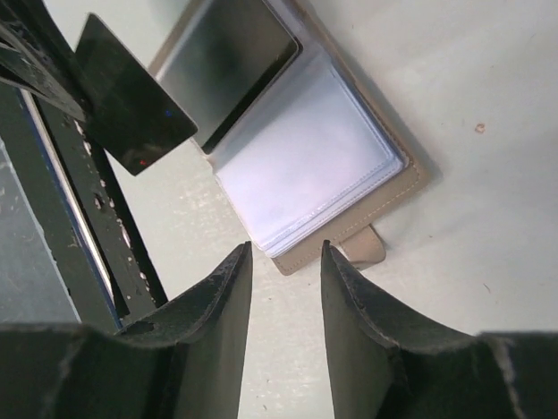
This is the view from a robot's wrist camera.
> So how far away from us is the black card at pixel [131, 110] in this picture? [metres] Just the number.
0.167
> What is the direct line distance between the card holder at pixel [309, 164] and the point at [388, 95]? [metres] Just the number.
0.050
> What distance separates the black card at pixel [131, 110] from the point at [60, 208]? [metres] Just the number.
0.226
> Has the card holder at pixel [309, 164] got more than 0.13m of space between it and the camera?
yes
> How much is the distance from the point at [347, 223] to the point at [443, 63]? [metres] Just the number.
0.086
